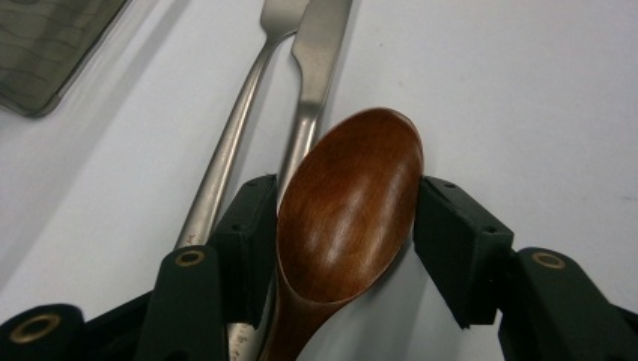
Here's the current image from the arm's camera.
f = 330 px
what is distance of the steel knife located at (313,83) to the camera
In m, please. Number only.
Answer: 0.138
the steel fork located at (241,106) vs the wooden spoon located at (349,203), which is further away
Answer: steel fork
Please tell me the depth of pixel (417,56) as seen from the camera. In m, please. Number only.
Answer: 0.140
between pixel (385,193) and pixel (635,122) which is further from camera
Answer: pixel (635,122)
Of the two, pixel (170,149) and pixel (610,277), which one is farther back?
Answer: pixel (170,149)
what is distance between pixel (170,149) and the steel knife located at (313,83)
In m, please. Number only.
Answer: 0.066
